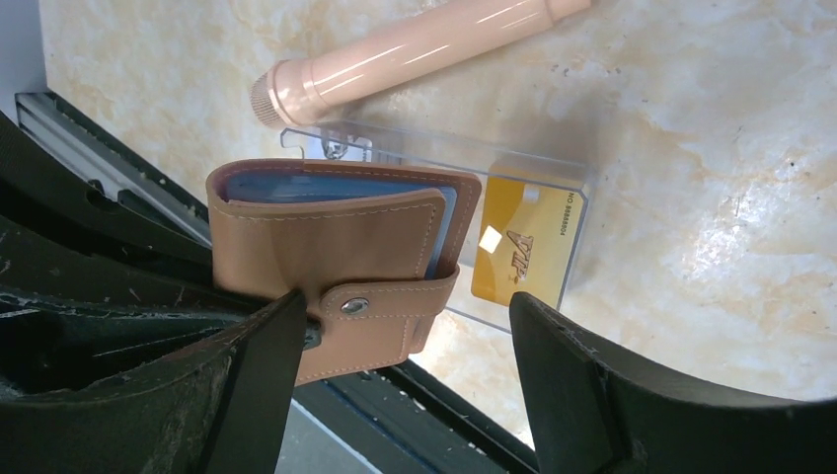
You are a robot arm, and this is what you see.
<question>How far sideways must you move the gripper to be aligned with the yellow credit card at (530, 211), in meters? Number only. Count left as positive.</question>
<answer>-0.067</answer>
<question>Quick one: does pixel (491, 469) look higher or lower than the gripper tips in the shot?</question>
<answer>lower</answer>
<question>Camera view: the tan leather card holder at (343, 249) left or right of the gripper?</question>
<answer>left</answer>
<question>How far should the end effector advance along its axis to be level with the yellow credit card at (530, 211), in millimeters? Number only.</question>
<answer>88</answer>
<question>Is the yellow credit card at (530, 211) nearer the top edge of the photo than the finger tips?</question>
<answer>yes</answer>
